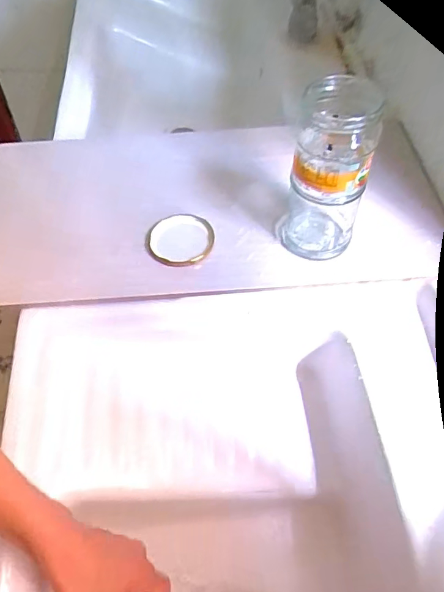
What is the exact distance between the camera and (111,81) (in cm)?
116.5

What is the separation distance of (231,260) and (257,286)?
0.166 ft

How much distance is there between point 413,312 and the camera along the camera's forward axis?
549 millimetres

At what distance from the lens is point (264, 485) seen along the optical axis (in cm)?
53.5

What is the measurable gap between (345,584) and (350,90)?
0.54m

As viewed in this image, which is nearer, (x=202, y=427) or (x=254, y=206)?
(x=202, y=427)

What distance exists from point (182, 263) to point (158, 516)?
316 mm

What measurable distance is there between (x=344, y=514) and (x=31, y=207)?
600 mm

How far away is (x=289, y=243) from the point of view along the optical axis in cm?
55.3

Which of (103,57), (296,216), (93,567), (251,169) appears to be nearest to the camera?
(93,567)

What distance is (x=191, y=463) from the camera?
516 millimetres

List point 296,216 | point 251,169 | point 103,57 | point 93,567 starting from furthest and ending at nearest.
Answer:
point 103,57 > point 251,169 > point 296,216 > point 93,567

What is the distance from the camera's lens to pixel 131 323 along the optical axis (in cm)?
53.7

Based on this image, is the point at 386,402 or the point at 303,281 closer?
the point at 303,281

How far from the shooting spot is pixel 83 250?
0.57 m

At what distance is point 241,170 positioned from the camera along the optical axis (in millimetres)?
653

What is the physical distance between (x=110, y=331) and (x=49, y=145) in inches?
13.69

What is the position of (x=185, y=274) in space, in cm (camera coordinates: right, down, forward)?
(-4.3, -2.4, 53.6)

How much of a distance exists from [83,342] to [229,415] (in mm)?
187

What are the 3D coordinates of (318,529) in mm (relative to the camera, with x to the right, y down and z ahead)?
(119, 286, 569)

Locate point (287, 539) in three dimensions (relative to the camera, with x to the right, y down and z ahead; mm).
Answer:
(80, 301, 572)

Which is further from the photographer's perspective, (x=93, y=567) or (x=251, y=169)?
(x=251, y=169)

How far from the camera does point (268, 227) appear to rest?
0.58 meters
